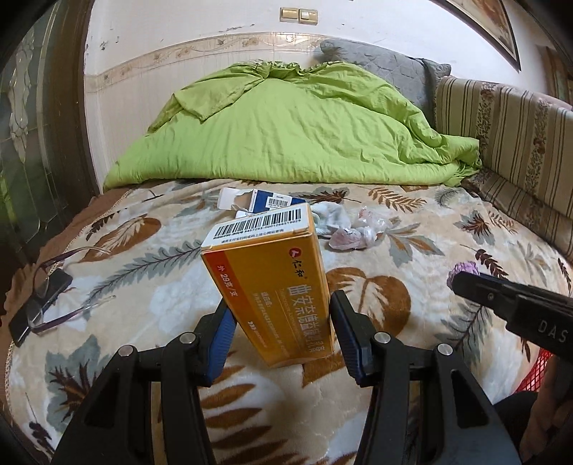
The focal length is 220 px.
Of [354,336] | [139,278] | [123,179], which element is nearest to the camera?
[354,336]

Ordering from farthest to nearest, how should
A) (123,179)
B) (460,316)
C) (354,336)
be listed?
1. (123,179)
2. (460,316)
3. (354,336)

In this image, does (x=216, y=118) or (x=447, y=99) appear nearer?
(x=216, y=118)

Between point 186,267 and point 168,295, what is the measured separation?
2.03 inches

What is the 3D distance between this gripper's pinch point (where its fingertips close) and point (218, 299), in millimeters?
113

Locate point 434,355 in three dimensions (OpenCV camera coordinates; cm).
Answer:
(5.6, 4.4, 6.0)

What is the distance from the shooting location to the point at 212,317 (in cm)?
9.2

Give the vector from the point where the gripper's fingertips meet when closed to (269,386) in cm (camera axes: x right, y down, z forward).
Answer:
(-1.2, 7.8, 1.1)

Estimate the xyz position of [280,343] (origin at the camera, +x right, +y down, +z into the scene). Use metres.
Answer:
(-0.003, 0.061, 0.117)

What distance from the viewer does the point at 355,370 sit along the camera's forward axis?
68 mm

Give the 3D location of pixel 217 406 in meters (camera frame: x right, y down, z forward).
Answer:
(-0.051, 0.126, 0.124)

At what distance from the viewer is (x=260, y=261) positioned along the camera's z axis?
0.273ft

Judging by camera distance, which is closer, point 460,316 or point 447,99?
point 460,316

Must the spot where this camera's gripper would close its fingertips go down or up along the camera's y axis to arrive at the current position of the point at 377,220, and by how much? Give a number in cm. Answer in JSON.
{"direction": "up", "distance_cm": 6.1}

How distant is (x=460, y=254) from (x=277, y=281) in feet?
1.168

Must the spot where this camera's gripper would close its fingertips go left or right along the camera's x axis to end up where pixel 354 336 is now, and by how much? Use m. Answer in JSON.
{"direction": "right", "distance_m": 0.028}

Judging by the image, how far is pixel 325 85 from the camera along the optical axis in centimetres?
69.2

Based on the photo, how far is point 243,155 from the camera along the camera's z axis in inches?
20.79

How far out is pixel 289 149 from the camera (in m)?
0.540

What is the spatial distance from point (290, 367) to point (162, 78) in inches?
43.33

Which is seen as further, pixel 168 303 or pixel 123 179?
pixel 123 179

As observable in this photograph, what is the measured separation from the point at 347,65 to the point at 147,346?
0.980 meters

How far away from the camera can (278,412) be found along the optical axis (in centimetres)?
12.3

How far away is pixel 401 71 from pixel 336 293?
108.0cm

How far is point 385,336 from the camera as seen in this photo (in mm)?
75

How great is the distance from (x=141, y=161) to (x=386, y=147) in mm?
753

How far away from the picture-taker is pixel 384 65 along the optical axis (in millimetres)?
657
